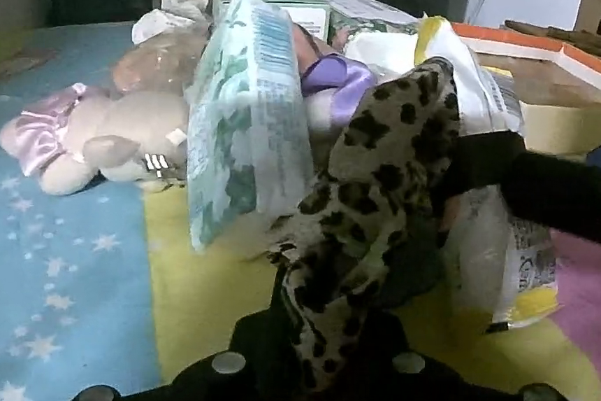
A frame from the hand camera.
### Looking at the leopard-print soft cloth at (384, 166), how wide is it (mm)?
around 24 mm

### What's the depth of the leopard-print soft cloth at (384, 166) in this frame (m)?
around 0.10 m

